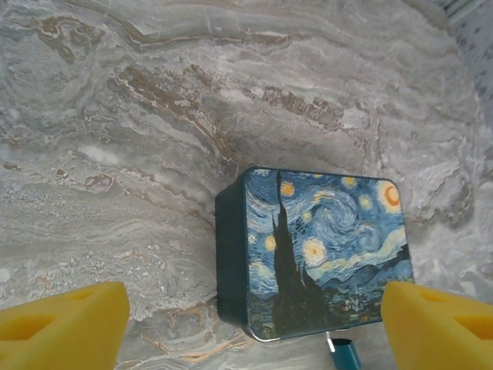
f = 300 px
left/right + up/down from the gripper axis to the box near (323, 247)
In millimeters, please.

Move 58 millimeters right and 82 millimeters down.

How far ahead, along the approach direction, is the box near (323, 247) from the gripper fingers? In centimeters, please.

Roughly 13.5 centimeters.

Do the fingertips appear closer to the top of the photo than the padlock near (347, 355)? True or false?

True.

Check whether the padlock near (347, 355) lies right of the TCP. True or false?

True.

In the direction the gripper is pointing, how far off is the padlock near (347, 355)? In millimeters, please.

Estimated 98 millimeters.

